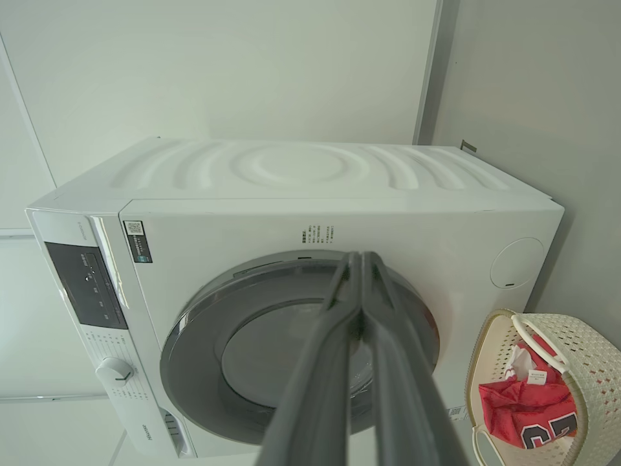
Would point (x=125, y=41) be farther from the viewpoint than the basket seen at (x=602, y=382)?
yep
Please tell me the depth of point (x=262, y=183) as seen from the camera.
about 513 millimetres
is point (x=239, y=226) behind point (x=236, y=118) depth-wise
nope
Let me know the depth of point (x=195, y=120).
about 933 millimetres
distance camera point (x=588, y=291)
about 456 millimetres
